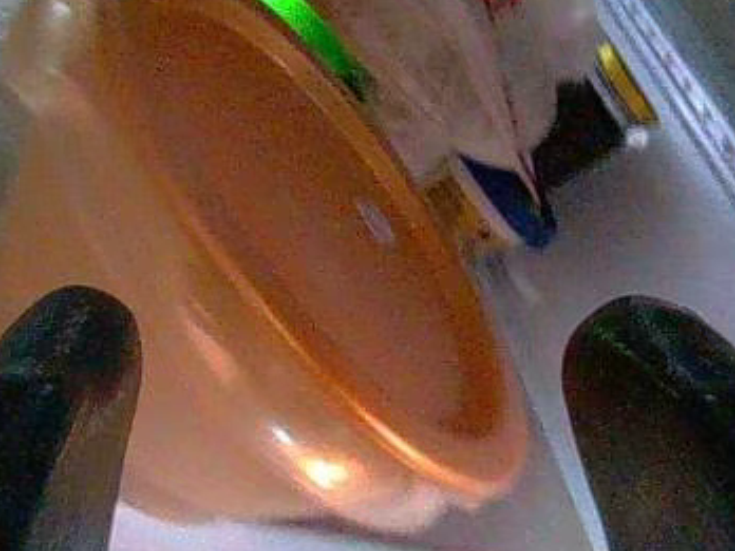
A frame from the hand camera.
Operator: I want to know how far the surface at 309,66 is from the camera. Give it in cm. Answer in JSON.
Robot: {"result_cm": 24.0}
Operator: distance from camera to the surface at 298,429 (cm)? Answer in JSON.
Robot: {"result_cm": 14.7}
Operator: Figure out whether the surface at 706,408 or the surface at 307,96 is nearer the camera. Answer in JSON.
Robot: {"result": "surface at 706,408"}
Operator: The surface at 127,359 vs the surface at 186,507: is the first one farther from the camera? Answer in JSON.
Robot: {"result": false}
Operator: How much distance lies between the surface at 127,359 and the surface at 298,429, point to point (cm)? Answer in JSON.
Robot: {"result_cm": 5.8}
